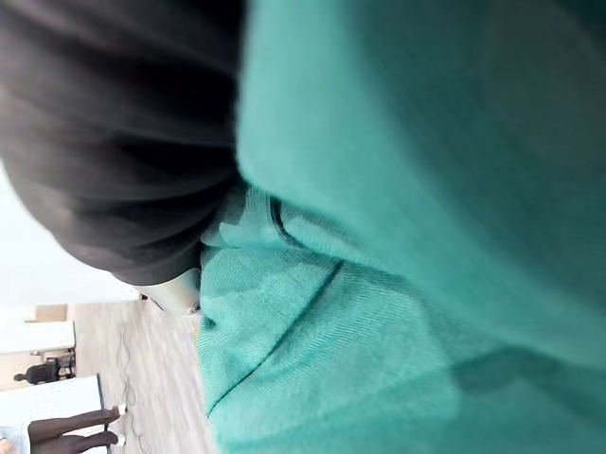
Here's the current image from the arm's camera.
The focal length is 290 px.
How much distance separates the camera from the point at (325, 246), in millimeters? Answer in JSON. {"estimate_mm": 69}
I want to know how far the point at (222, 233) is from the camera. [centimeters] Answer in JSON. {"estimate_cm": 8.0}
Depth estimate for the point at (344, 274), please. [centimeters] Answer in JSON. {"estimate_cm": 7.3}
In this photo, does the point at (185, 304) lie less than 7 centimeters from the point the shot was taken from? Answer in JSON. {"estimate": false}
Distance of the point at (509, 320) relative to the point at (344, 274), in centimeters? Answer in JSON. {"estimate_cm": 3.7}
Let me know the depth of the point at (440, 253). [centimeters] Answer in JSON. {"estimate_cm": 6.0}
